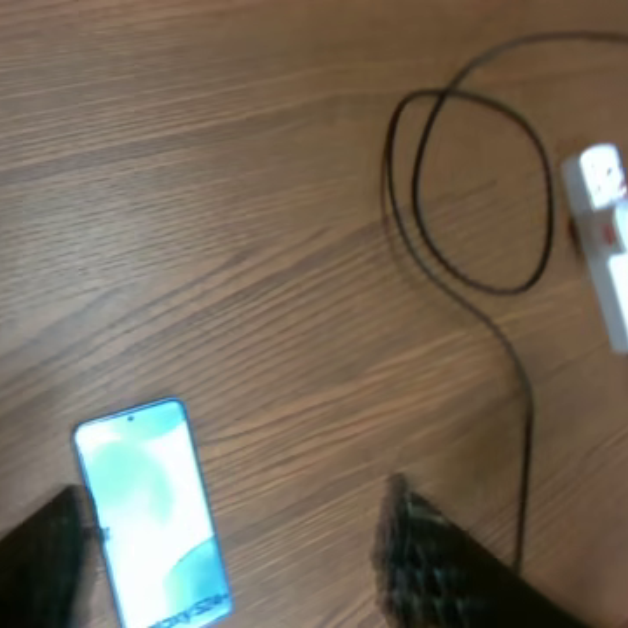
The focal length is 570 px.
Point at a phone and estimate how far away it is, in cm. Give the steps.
Position in the image: (135, 447)
Edges: (102, 533), (207, 507)
Apparent size = sqrt((207 - 102)^2 + (533 - 507)^2) = 108 px
True size ≈ 7.1 cm
Depth = focal length * true size / apparent size = 570 * 7.1 / 108 = 37.5 cm
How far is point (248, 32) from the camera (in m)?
0.436
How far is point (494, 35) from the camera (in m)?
0.541
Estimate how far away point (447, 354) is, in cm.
49.6
